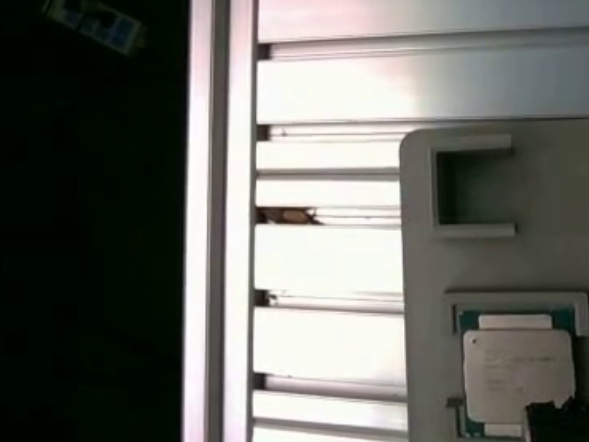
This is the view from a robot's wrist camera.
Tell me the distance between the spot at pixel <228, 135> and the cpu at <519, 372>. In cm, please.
Best guess: 16.3 centimetres.
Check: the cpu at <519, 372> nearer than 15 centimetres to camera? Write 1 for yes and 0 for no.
0
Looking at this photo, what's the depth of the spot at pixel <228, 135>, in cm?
Depth: 29.7 centimetres.
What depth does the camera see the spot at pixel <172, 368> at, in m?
Depth: 1.297 metres.
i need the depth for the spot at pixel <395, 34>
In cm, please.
That's 27.6 centimetres.
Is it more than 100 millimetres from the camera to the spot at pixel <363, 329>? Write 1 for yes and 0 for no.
1
